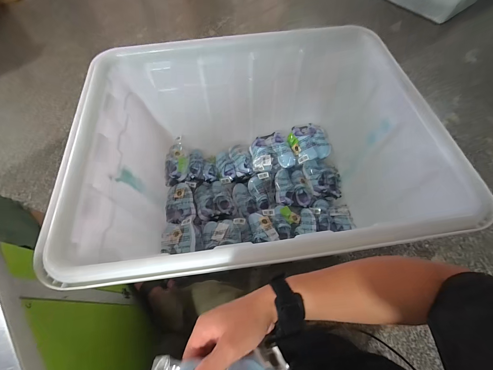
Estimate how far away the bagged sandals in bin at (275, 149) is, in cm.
108.6
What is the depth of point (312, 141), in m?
1.052
